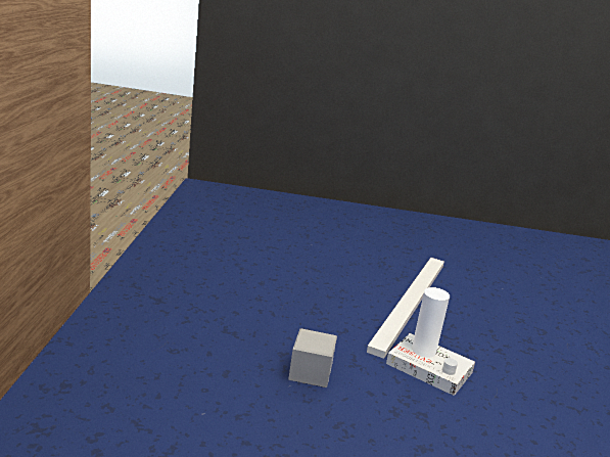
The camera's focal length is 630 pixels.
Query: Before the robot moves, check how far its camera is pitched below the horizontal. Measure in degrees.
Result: 22
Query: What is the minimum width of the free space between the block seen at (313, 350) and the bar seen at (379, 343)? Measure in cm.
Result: 4.7
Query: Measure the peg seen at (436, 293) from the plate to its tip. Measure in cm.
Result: 6.3
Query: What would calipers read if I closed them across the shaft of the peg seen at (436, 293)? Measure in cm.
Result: 2.4
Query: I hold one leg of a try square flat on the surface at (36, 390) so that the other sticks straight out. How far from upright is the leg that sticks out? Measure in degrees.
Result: 0
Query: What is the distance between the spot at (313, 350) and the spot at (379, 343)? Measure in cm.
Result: 10.0
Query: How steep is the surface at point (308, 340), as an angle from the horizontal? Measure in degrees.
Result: 0
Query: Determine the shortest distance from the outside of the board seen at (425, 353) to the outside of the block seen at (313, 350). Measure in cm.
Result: 5.5
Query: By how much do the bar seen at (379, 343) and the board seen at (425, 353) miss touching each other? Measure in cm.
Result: 0.6
